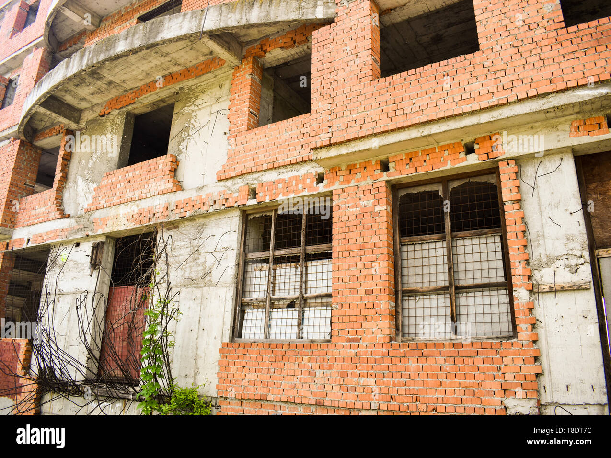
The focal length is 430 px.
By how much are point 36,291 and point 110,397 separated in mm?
5916

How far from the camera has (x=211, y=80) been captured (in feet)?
27.7

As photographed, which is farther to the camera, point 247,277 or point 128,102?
point 128,102

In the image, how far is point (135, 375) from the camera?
7730mm

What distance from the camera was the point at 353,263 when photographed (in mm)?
5674

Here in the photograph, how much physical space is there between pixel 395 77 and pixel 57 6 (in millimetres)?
9619

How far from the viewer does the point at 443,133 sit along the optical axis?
5.23m

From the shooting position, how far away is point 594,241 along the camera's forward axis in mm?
4771

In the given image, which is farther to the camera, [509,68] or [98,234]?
[98,234]

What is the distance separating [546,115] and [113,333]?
24.1 feet

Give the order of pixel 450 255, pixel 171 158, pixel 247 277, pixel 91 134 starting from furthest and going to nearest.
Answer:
pixel 91 134, pixel 171 158, pixel 247 277, pixel 450 255

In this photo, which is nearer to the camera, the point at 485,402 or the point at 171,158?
the point at 485,402

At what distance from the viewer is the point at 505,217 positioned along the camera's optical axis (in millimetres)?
4884

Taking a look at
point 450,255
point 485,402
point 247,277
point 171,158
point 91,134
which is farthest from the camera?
point 91,134

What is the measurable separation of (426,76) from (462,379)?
12.1 ft

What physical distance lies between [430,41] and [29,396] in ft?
34.7

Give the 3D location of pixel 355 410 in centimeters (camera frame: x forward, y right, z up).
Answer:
(511, 60, -217)

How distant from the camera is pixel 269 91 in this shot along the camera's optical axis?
8.28 m

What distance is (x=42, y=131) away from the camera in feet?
37.3

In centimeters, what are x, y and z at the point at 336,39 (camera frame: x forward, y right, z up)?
(656, 47, 291)

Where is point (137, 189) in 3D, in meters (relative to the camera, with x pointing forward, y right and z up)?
(8.46, -3.32, 0.77)

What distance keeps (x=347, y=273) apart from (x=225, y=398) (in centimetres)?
258

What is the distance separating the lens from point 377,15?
21.3 ft
